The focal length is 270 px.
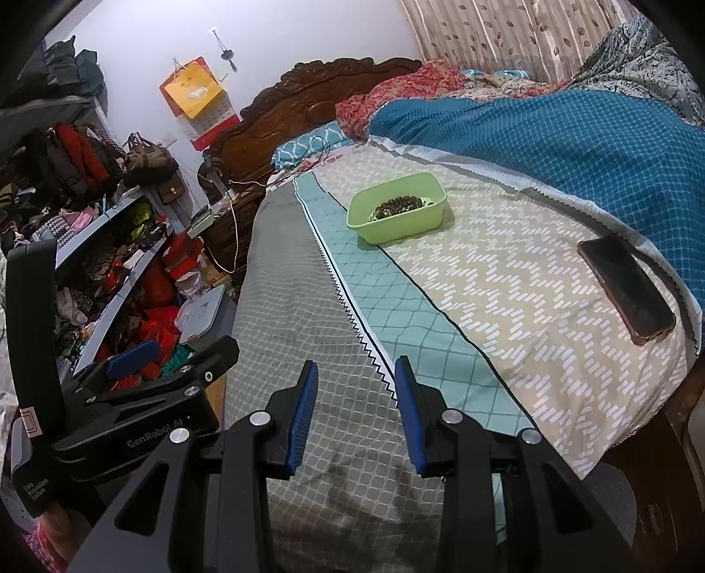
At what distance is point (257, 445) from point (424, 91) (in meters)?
1.492

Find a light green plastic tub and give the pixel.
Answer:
[397,214]

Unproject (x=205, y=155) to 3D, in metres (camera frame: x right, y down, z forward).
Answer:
(-0.962, -0.938, 1.377)

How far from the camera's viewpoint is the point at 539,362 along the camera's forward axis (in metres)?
0.196

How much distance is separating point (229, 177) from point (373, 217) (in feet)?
4.832

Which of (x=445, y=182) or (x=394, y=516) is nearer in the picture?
(x=394, y=516)

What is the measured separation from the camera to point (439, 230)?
40.7cm

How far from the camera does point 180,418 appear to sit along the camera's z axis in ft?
0.272

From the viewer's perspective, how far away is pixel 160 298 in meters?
1.336

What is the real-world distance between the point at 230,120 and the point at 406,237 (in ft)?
5.426

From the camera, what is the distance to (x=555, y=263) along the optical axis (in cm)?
26.1

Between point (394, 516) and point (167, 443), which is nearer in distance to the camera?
point (167, 443)

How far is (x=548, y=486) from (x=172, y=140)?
6.853ft

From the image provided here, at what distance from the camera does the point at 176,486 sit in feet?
0.148

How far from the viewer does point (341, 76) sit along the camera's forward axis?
1319 millimetres

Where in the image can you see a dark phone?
(626, 289)

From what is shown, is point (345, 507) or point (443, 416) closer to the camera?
point (443, 416)

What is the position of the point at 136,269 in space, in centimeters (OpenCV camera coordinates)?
(-111.9, -16.0, 105.8)

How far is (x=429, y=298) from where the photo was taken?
1.019 ft
